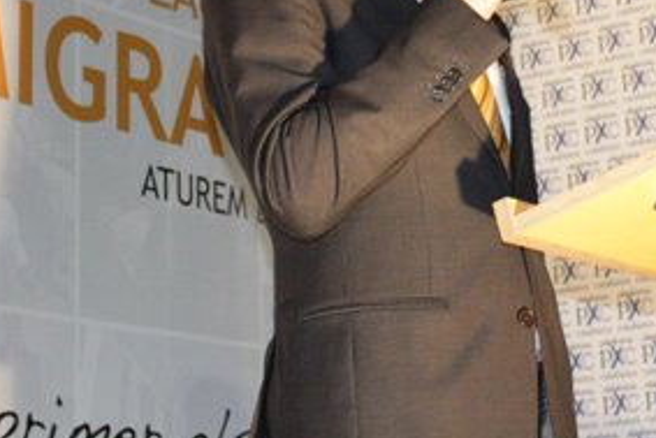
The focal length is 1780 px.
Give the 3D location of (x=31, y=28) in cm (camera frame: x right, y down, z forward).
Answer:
(-65, -42, 394)

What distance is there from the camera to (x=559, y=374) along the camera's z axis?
7.77 ft

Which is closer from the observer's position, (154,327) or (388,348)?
(388,348)

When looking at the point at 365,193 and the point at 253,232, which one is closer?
the point at 365,193

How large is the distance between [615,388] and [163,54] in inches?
54.8

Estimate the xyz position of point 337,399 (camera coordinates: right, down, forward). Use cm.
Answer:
(1, 21, 213)

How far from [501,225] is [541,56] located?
274 cm

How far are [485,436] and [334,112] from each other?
0.44m

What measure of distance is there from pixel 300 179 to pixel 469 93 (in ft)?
1.21

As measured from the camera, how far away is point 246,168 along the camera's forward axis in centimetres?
214

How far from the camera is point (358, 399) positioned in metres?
2.12

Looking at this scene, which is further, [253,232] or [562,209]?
[253,232]

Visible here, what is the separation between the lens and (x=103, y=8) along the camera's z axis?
163 inches

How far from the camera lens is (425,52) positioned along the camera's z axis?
2.05 meters

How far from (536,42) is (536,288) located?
7.91 ft

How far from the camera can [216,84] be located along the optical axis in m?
2.32

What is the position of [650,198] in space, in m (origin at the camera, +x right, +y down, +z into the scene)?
(0.35, -0.02, 1.91)

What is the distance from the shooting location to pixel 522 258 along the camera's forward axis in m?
2.30

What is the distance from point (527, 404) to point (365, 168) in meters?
0.39

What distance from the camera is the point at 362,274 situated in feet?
7.09

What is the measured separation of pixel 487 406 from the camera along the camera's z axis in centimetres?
215
